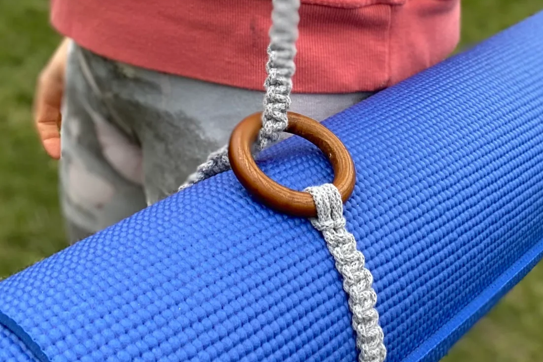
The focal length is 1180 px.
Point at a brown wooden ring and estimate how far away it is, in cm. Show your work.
Position in the image: (276, 189)
Endpoints: (229, 155), (354, 175)
Size in pixels = √((354 - 229)² + (175 - 155)²) = 127 px
Actual size ≈ 6.8 cm
Distance = focal length · actual size / size in pixels = 1180 · 6.8 / 127 = 63.2 cm
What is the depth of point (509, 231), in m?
0.74
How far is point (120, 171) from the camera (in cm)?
85.3
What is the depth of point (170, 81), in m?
0.75
